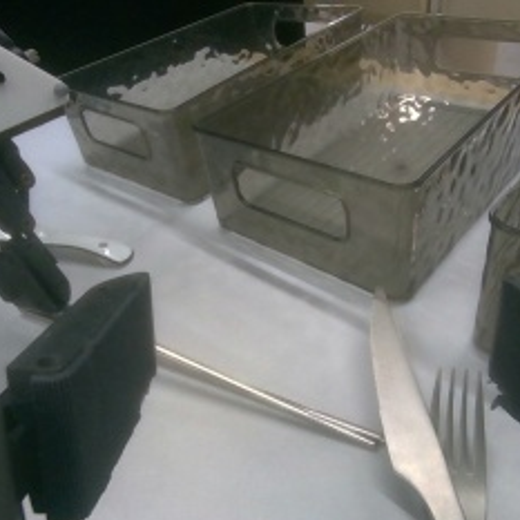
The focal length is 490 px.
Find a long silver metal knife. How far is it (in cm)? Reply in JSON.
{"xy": [416, 451], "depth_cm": 19.1}
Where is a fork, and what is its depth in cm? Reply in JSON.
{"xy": [458, 422], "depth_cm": 21.3}
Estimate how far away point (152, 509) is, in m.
0.20
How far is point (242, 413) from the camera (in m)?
0.23
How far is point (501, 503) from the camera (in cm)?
18.4
